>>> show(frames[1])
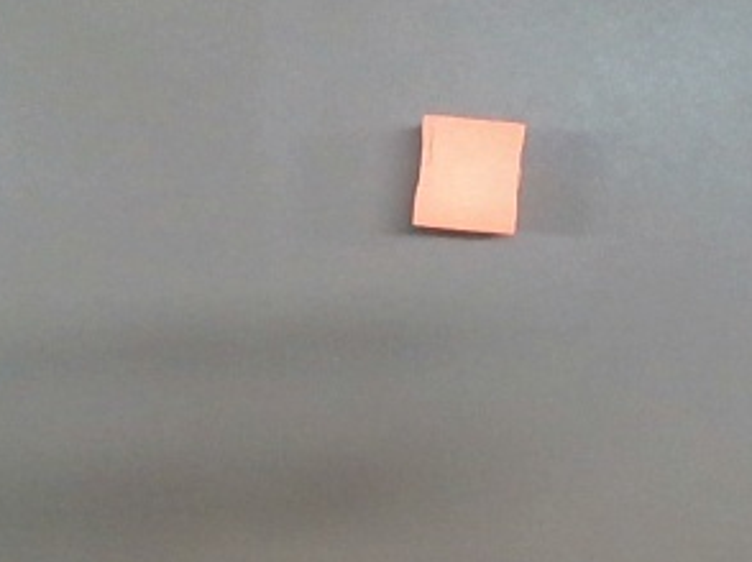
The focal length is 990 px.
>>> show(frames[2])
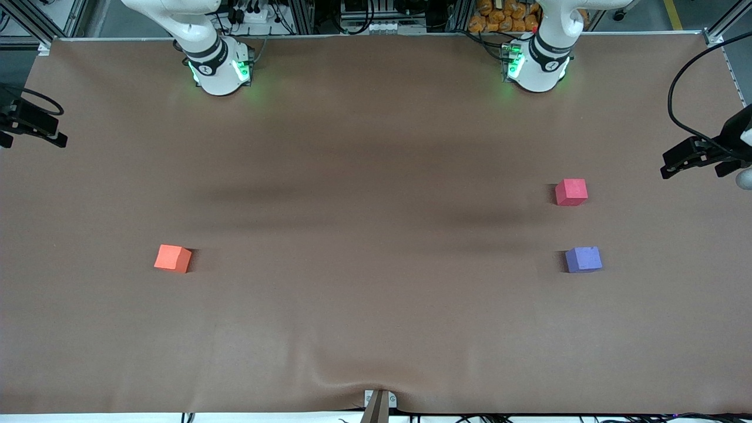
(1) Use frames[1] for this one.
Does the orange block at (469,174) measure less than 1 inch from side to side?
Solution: nope
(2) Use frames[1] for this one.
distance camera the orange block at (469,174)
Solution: I'd estimate 22.6 inches.
